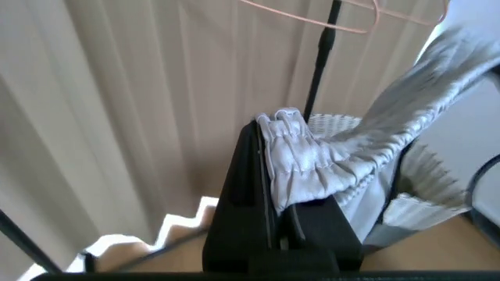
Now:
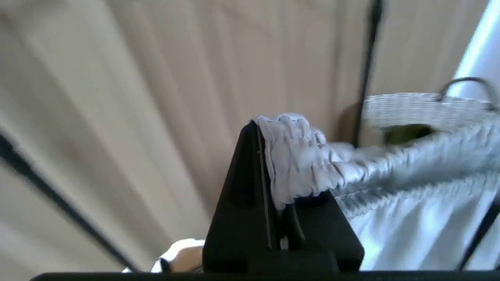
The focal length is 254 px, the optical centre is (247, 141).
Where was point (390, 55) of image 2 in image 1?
[337, 79]
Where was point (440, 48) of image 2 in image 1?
[378, 81]
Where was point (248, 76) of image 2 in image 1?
[203, 77]
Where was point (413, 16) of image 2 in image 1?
[360, 50]
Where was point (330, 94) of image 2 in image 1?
[280, 107]
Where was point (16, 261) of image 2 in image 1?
out of view
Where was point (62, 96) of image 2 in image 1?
out of view
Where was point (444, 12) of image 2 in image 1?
[385, 52]
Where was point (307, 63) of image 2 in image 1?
[262, 74]
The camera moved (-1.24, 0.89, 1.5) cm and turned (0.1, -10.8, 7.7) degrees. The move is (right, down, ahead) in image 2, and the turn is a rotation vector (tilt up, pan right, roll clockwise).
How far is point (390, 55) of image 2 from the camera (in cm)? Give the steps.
Match in image 1: (337, 79)
Lens distortion: small
Corrected for the turn = (337, 79) rotated by (-0.1, 10.8, -7.7) degrees = (385, 58)
Disparity in x = 385 - 390 = -5 px, too small to triangulate
Depth ≈ 78.8 cm
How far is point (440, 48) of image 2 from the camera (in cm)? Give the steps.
Match in image 1: (378, 81)
Lens distortion: small
Corrected for the turn = (378, 81) rotated by (-0.1, 10.8, -7.7) degrees = (435, 51)
Disparity in x = 435 - 440 = -5 px, too small to triangulate
Depth ≈ 86.5 cm
